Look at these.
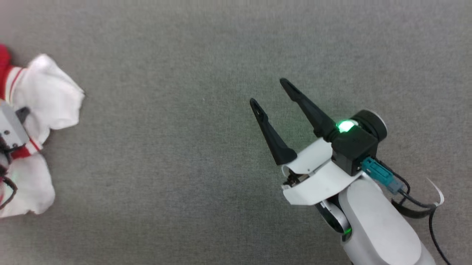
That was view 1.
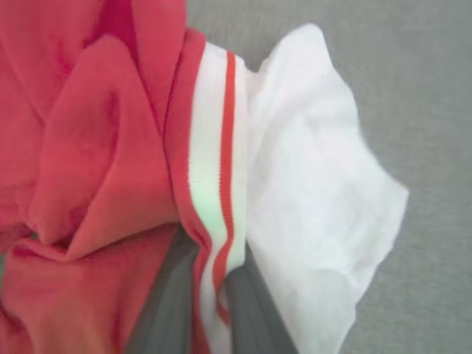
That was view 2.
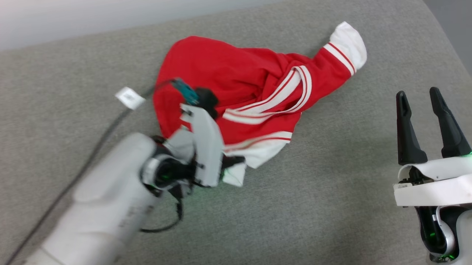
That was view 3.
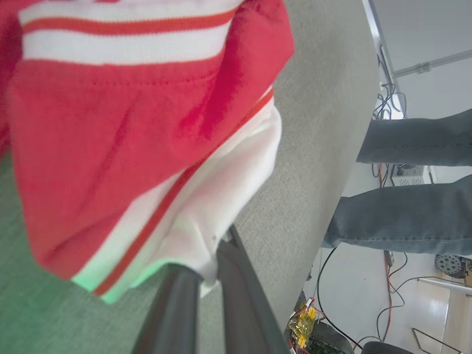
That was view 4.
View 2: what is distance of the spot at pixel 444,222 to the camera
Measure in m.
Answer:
0.162 m
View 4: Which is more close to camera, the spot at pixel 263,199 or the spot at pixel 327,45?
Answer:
The spot at pixel 263,199
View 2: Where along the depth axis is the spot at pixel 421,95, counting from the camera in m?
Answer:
0.181 m
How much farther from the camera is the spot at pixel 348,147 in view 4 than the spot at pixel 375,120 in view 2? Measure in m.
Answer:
0.103 m
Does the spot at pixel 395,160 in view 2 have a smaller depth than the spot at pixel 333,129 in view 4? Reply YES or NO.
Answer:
YES
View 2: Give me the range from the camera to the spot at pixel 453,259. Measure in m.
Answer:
0.157 m
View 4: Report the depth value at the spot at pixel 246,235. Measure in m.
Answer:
0.166 m
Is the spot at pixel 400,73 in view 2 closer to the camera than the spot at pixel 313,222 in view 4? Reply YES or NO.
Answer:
YES
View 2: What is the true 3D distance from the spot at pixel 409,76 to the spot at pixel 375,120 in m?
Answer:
0.051 m
